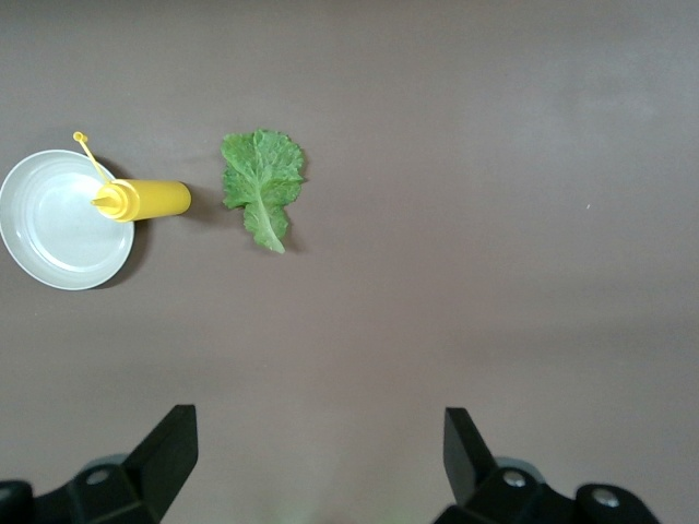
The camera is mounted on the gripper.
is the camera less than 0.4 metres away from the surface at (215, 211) No
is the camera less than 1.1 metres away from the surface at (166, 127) Yes
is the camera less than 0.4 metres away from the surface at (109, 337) No
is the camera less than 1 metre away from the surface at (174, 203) Yes
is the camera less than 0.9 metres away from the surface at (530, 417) Yes
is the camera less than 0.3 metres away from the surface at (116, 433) No
